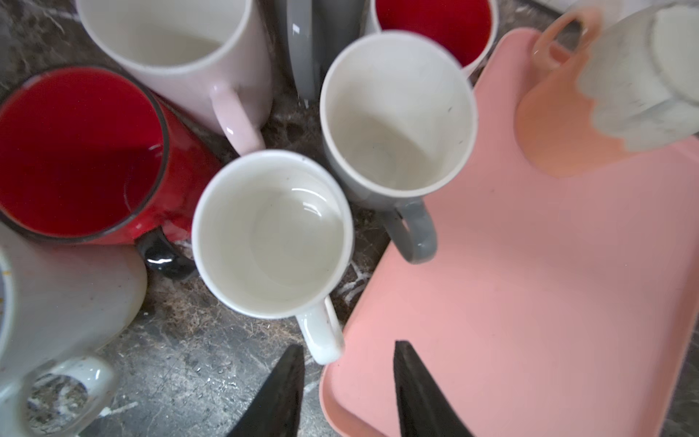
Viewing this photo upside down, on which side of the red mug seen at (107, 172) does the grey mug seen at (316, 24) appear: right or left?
left
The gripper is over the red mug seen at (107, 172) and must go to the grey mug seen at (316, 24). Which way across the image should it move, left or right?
right
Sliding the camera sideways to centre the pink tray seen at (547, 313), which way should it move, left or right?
right
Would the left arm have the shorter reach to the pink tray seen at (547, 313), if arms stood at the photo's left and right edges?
no
